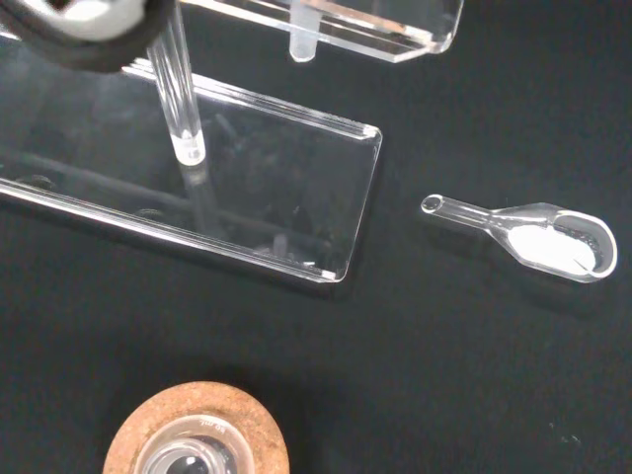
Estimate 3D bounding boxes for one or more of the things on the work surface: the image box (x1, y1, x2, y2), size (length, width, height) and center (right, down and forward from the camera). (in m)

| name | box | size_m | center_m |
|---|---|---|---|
| glass weighing funnel | [421, 195, 617, 283] | [0.104, 0.033, 0.023] | [0.110, -0.001, 0.324] |

